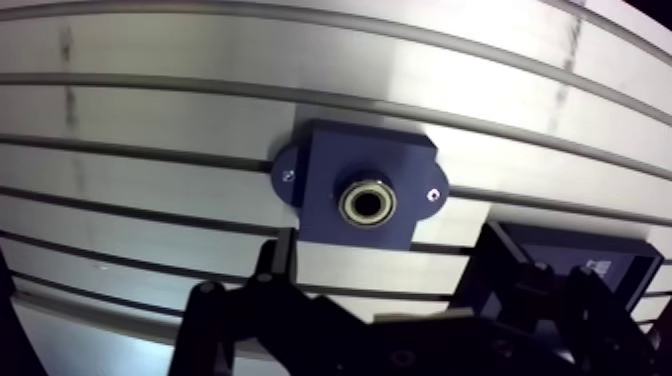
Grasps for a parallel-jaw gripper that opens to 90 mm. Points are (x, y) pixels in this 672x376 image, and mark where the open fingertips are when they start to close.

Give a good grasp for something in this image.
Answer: [[292, 175], [427, 192]]

